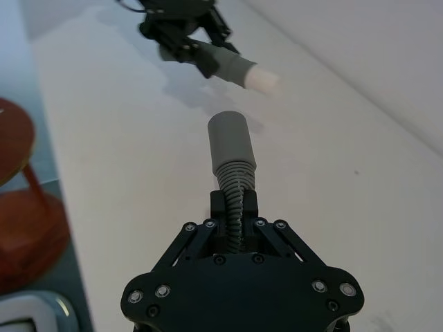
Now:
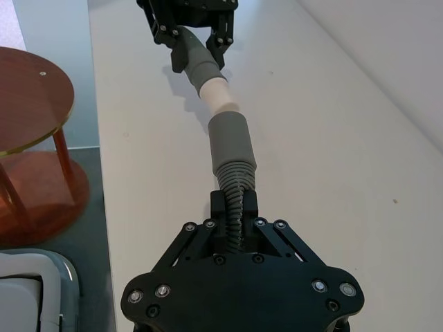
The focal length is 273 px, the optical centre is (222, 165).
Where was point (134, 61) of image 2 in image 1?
[85, 84]
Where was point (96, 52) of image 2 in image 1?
[44, 81]
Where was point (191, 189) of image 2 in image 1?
[159, 198]
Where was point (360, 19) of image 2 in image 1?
[298, 9]
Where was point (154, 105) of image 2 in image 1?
[111, 123]
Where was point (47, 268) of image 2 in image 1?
[39, 308]
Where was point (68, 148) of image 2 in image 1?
[42, 182]
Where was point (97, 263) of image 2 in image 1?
hidden
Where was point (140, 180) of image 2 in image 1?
[108, 199]
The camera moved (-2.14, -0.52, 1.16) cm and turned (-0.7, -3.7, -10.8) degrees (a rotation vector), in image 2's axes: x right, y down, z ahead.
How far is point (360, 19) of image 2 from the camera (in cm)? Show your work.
Match in image 1: (298, 9)
Lens distortion: small
Without the rotation = (298, 9) rotated by (0.7, 3.7, 10.8) degrees = (347, 20)
Disparity in x = 347 − 360 = -13 px
Pixels from centre = 347 − 222 = 125 px
Depth = (focal length × move right − pixels from centre × move ahead) / disparity = (273 × (-2.14) − 125 × 1.16) / (-13) = (-584.22 − 145) / (-13) = -729.22 / (-13) = 56.1 cm
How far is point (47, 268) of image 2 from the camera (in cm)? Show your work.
Match in image 1: (39, 308)
Lens distortion: small
Without the rotation = (39, 308) rotated by (0.7, 3.7, 10.8) degrees = (43, 265)
Disparity in x = 43 − 47 = -4 px, too small to triangulate
Depth by eye ≈ 70.1 cm
